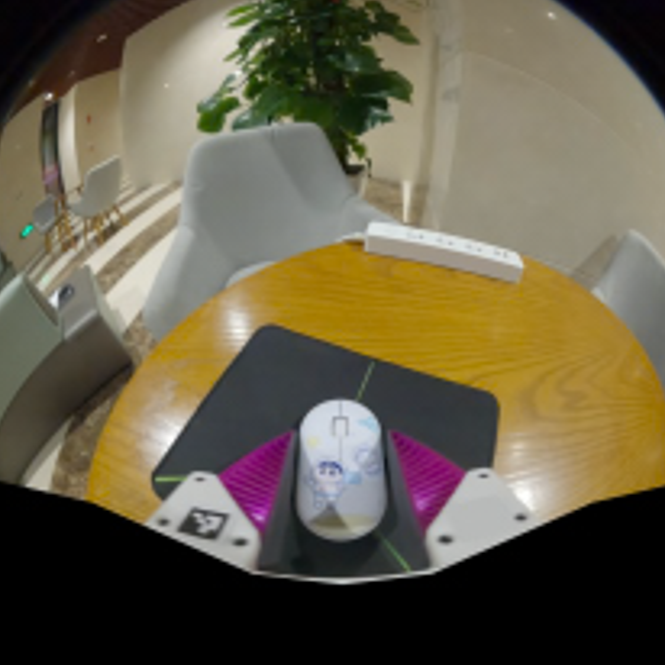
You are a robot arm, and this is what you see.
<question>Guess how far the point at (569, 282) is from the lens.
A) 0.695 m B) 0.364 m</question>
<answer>B</answer>
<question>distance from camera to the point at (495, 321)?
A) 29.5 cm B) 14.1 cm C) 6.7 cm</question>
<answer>A</answer>
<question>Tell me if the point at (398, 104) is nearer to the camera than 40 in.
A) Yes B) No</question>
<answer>B</answer>
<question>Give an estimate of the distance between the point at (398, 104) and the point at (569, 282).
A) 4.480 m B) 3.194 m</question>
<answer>B</answer>
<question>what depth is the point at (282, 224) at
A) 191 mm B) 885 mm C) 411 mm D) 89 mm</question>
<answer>B</answer>
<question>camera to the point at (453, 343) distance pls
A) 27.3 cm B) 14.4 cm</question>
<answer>A</answer>
